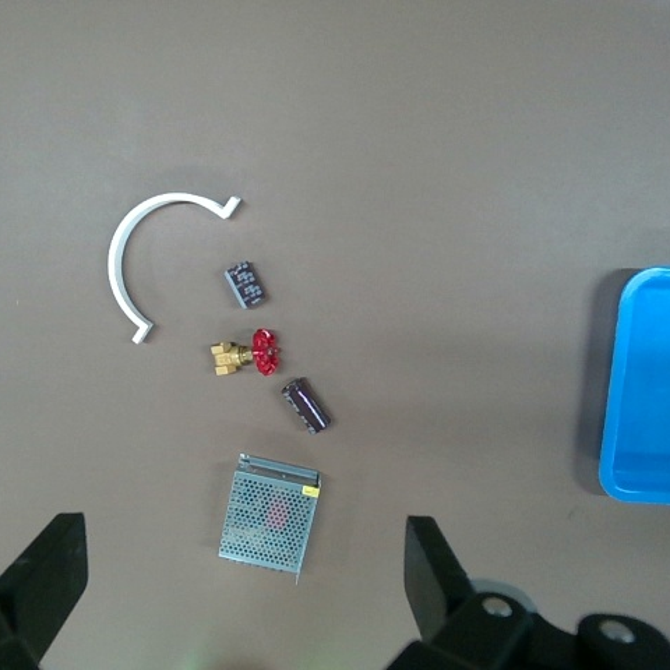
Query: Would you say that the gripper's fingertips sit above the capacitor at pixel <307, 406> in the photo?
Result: no
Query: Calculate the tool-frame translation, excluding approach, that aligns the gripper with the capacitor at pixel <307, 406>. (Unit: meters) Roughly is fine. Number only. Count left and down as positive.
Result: -0.04, 0.05
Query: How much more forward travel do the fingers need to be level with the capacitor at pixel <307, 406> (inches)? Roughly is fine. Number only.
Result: 18
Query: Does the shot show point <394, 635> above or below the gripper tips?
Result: below
